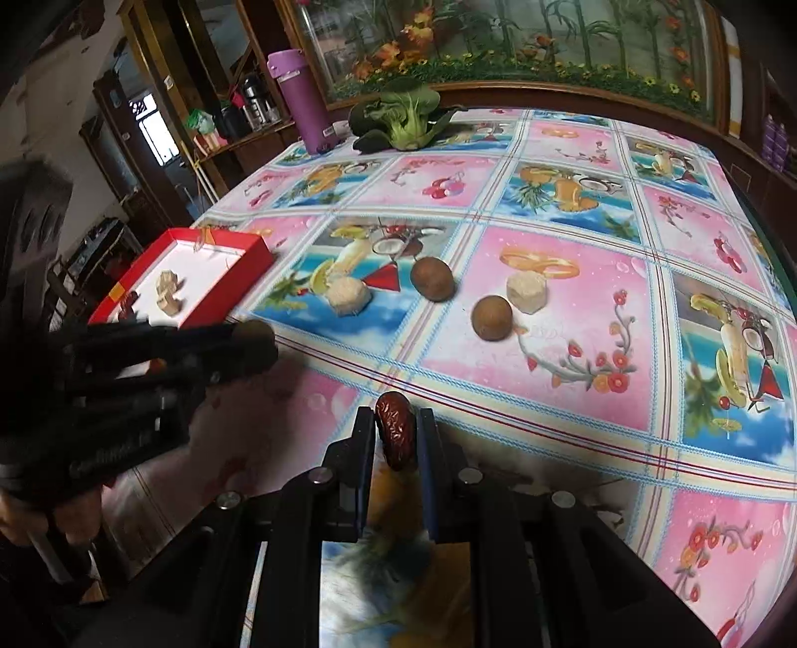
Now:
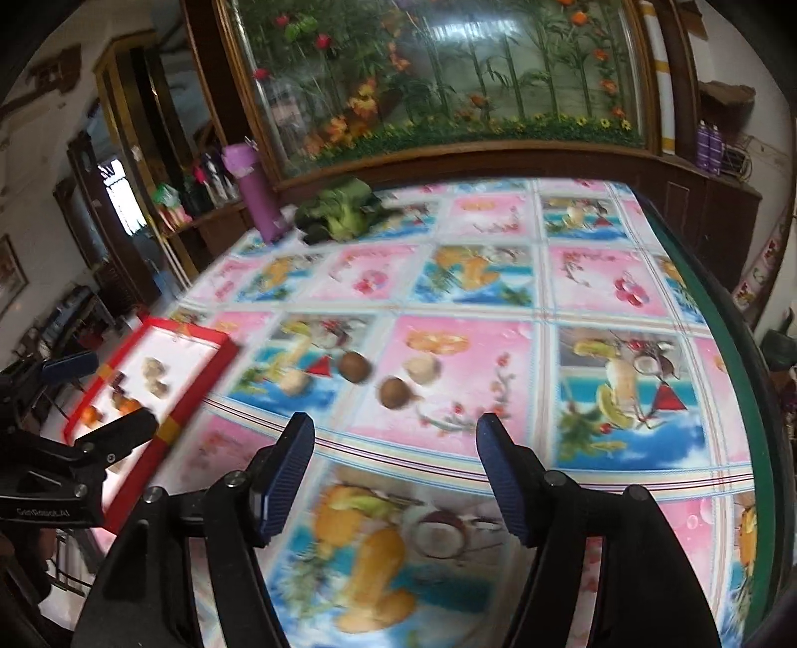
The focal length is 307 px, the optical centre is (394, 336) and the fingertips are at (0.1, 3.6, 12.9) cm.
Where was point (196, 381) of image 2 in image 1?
[217, 294]
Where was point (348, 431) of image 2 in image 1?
[424, 366]
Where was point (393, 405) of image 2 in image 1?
[490, 335]
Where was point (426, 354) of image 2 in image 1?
[529, 273]
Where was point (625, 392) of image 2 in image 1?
[738, 364]
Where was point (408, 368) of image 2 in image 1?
[511, 287]
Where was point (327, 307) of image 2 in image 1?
[389, 210]
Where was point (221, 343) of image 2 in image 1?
[252, 250]
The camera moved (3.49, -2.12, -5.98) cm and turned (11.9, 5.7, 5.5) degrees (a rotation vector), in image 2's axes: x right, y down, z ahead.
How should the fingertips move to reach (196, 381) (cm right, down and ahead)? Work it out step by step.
In image 1: (217, 294)
Lens distortion: too large to triangulate
Depth by eye ≈ 25.2 cm
Right of the camera ≈ -19.4 cm
Down from the camera ≈ 4.3 cm
Offset = (right, down, depth) - fingertips = (-19.4, 4.3, 25.2) - (0.1, 3.6, 12.9) = (-19.5, 0.7, 12.3) cm
Between the fingers? no
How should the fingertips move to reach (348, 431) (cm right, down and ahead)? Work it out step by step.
In image 1: (424, 366)
Lens distortion: small
Corrected for the turn = (424, 366) rotated by (-11.9, -5.7, -5.5) degrees = (400, 431)
Shift in x = 400 - 348 = 52 px
Pixels from centre = 400 - 394 = 6 px
Depth = (focal length * move right - pixels from centre * move ahead) / shift = (307 * 3.49 - 6 * (-5.98)) / 52 = (1071.43 - (-35.88)) / 52 = 1107.31 / 52 = 21.3 cm
Right of the camera ≈ -3.4 cm
Down from the camera ≈ 6.8 cm
Offset = (right, down, depth) - fingertips = (-3.4, 6.8, 21.3) - (0.1, 3.6, 12.9) = (-3.5, 3.2, 8.4) cm
Between the fingers? no
